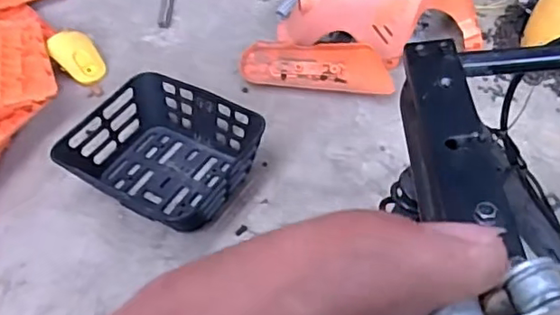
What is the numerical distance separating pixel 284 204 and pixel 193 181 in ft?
0.58

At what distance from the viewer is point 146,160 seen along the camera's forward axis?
1.17 m

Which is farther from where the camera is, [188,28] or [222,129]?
[188,28]

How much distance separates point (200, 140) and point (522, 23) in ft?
2.46

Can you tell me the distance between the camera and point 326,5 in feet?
3.90

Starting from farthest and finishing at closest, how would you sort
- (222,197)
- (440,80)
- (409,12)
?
1. (409,12)
2. (222,197)
3. (440,80)

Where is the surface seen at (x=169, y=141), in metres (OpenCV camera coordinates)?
(-0.217, -0.033, 1.183)

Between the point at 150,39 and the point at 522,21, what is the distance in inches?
33.98

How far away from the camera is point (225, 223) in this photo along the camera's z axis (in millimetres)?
1077

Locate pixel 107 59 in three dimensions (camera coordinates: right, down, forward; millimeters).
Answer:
(-394, -228, 1380)

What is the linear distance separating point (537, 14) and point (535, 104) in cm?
19.6

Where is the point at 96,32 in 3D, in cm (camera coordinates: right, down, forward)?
(-44.0, -30.3, 143.9)

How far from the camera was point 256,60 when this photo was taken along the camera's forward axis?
128.7 cm

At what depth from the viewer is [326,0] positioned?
1.18 m

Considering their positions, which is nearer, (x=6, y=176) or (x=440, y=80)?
(x=440, y=80)

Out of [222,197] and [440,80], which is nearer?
[440,80]

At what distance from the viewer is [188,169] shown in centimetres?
114.0

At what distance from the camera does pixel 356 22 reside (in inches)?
47.04

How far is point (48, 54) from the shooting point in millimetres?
1332

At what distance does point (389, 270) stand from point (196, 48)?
1363 millimetres

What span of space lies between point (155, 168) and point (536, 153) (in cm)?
73.9

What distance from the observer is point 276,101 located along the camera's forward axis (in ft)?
4.06

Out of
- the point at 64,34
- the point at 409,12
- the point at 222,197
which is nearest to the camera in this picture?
the point at 222,197
